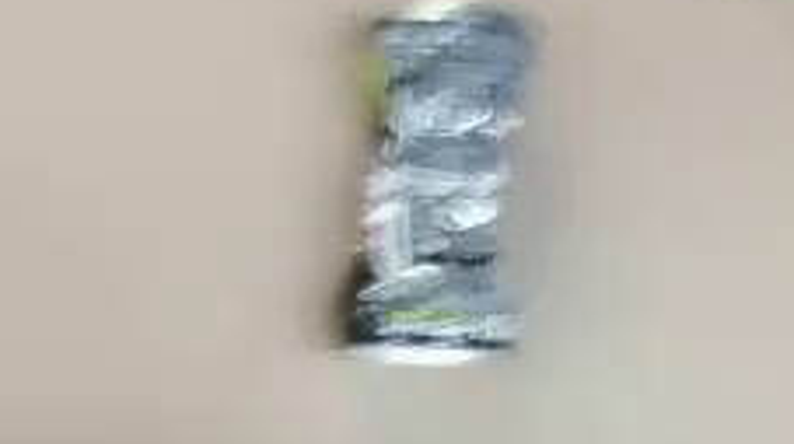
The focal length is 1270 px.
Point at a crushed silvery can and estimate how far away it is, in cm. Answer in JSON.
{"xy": [449, 61], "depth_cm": 35.4}
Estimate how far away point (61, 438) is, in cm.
38.2
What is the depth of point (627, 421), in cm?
40.3
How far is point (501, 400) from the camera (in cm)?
39.8
